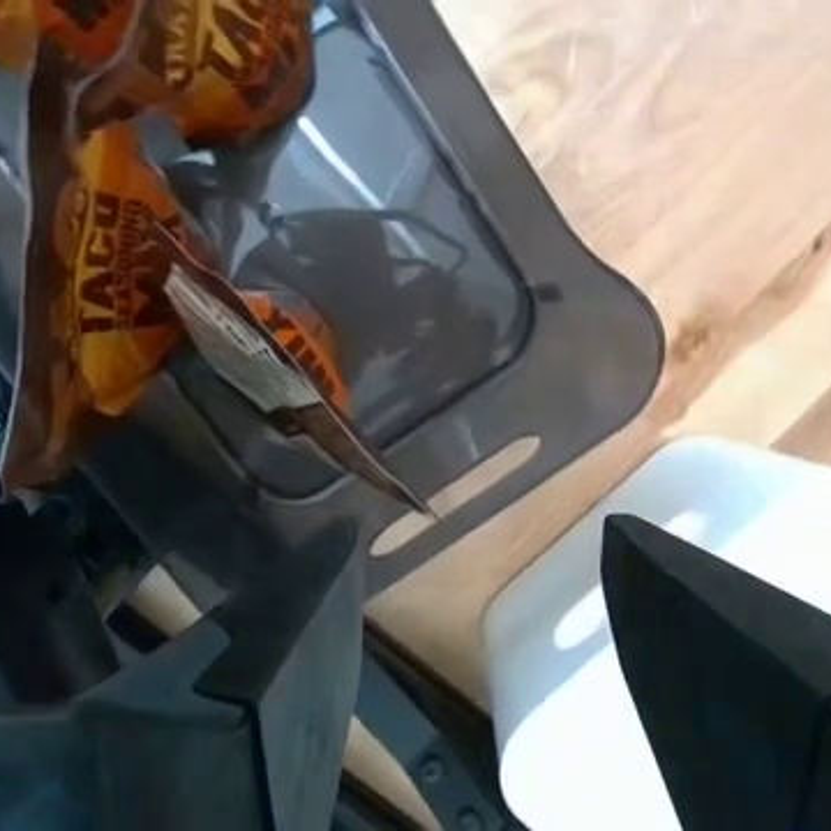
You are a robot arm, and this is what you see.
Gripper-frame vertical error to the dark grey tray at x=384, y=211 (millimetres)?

37 up

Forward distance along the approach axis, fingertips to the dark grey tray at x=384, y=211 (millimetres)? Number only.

165

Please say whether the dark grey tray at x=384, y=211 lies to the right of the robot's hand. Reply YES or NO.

NO

